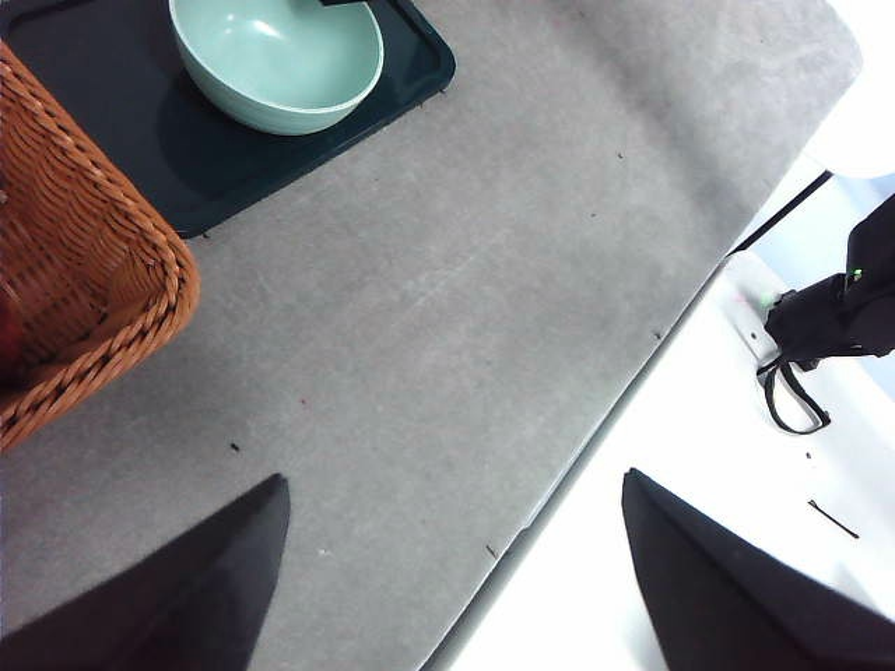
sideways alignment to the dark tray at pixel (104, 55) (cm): 20.7 left
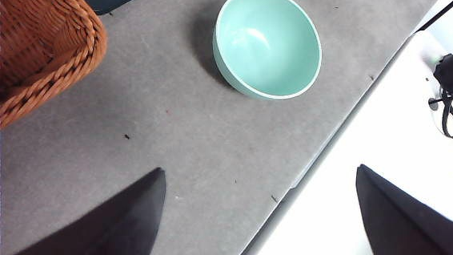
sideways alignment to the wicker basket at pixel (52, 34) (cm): 17.5 left
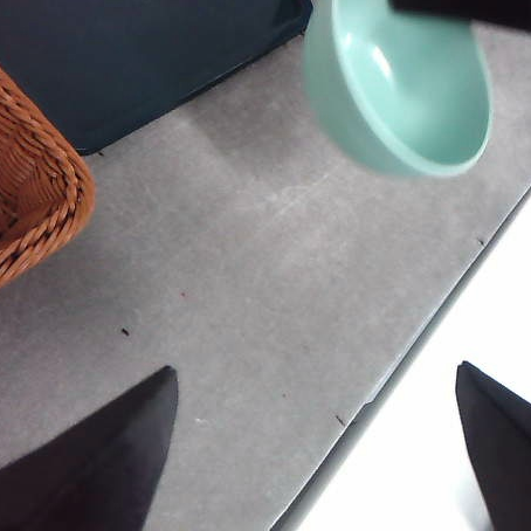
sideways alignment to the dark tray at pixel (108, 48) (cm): 15.2 left
